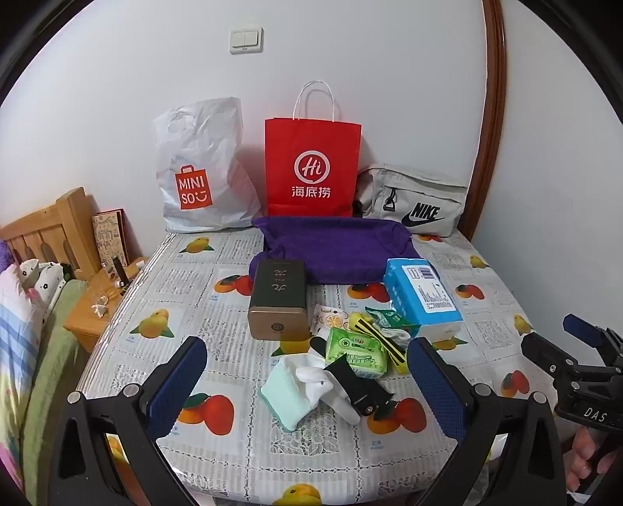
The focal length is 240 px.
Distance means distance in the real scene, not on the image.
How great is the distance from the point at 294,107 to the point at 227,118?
0.229 metres

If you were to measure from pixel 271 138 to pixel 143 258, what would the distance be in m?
0.666

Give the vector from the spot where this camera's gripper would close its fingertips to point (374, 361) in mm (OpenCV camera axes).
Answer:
(81, 74, 133)

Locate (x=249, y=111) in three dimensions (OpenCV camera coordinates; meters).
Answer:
(-0.160, -0.440, 0.540)

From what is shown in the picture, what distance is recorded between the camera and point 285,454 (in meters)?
0.209

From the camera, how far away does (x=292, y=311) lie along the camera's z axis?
0.311 m

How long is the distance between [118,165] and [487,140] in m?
1.269

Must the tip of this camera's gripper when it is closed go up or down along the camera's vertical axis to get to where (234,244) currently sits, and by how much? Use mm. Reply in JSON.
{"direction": "up", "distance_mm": 95}

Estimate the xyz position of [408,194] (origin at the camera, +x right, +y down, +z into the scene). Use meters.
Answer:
(0.271, -0.204, 0.578)

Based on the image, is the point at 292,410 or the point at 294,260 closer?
the point at 292,410

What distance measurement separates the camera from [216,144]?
1.414ft

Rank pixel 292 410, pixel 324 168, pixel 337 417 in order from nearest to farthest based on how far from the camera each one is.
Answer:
pixel 292 410 < pixel 337 417 < pixel 324 168

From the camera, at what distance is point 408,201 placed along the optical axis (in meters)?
0.584

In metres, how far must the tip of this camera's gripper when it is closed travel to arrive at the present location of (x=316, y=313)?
0.259

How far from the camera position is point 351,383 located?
0.254m

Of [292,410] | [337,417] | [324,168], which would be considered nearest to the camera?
[292,410]

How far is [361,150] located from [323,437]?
69.9cm

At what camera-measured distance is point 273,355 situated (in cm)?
32.2

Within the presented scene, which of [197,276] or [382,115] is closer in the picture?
[197,276]

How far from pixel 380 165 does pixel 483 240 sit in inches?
20.16

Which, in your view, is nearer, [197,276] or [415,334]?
[415,334]

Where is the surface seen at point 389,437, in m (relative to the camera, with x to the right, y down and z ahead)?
(0.100, 0.205, 0.228)

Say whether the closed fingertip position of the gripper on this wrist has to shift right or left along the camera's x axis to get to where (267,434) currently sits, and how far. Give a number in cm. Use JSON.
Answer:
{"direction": "left", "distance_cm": 4.6}

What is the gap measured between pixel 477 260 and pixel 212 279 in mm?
684

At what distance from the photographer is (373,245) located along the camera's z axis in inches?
22.27

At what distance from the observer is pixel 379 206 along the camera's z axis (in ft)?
2.001

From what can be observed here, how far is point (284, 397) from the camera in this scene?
24.2cm
